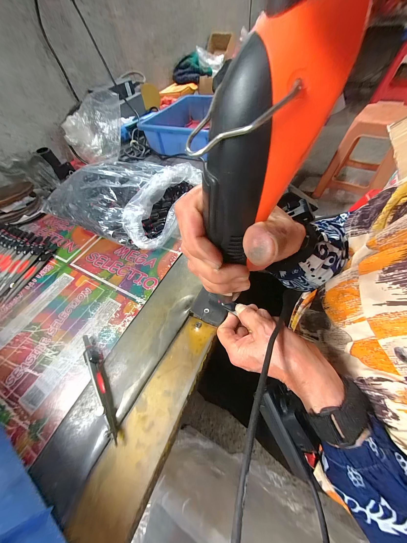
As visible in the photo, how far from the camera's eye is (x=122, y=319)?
0.269 m

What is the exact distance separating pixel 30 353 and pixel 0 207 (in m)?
0.368

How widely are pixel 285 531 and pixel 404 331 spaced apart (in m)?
0.499

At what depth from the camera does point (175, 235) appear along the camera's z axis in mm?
360

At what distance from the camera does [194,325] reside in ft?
0.837

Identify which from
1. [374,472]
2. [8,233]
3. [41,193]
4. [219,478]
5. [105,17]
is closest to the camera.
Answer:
[374,472]

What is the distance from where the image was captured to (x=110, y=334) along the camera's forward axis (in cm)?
25.9

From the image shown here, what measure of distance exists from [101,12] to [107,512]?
1.062 m

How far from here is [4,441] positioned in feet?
0.643

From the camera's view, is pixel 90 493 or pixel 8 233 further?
pixel 8 233

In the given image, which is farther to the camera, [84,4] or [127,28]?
[127,28]

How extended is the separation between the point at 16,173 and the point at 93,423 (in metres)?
0.605

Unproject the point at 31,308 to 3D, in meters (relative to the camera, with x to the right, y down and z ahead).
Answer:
(-0.276, 0.060, 0.295)

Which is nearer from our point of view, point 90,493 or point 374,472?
point 374,472

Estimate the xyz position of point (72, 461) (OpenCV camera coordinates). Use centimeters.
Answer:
(-13.4, 19.3, 18.8)

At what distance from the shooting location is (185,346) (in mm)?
239

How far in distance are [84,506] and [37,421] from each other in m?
0.099

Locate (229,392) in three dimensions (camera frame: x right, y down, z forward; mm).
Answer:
(58, 271, 413)

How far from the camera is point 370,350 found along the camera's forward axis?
7.17 inches

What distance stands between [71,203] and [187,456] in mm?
530

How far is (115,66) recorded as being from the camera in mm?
635

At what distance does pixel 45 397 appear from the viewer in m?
0.221

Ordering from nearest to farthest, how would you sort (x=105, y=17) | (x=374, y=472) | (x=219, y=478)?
1. (x=374, y=472)
2. (x=219, y=478)
3. (x=105, y=17)
